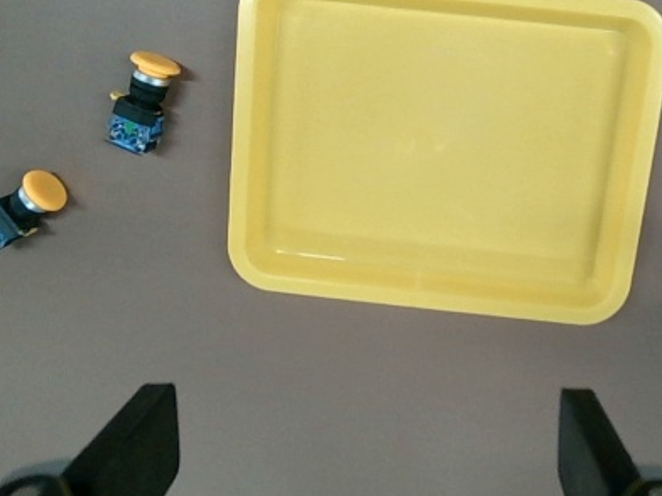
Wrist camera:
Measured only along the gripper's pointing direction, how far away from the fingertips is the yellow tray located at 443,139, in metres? 0.390m
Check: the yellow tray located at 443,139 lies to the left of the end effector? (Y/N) N
